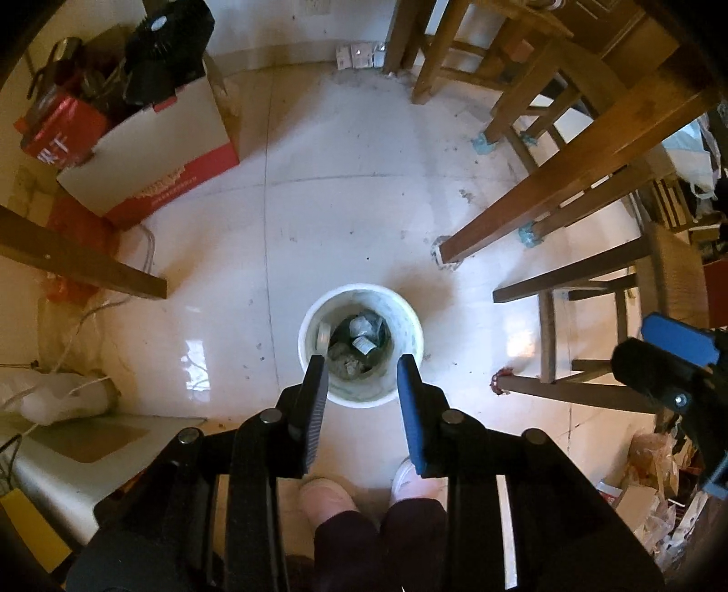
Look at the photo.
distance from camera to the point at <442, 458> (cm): 6.7
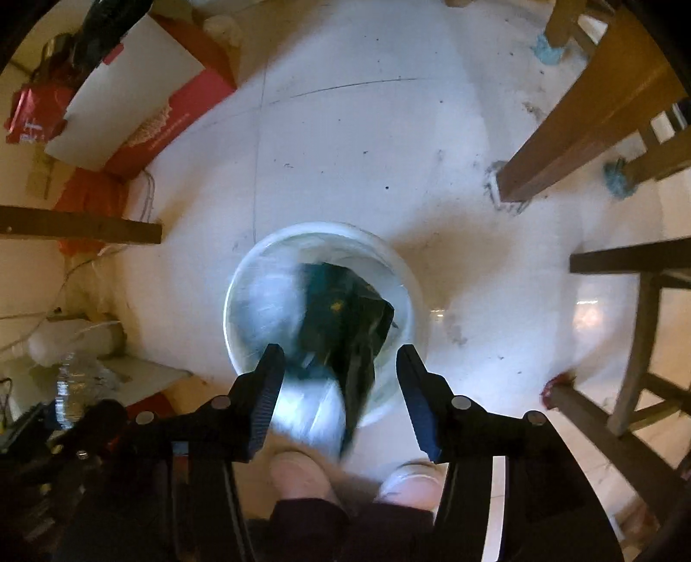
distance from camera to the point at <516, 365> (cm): 34.2
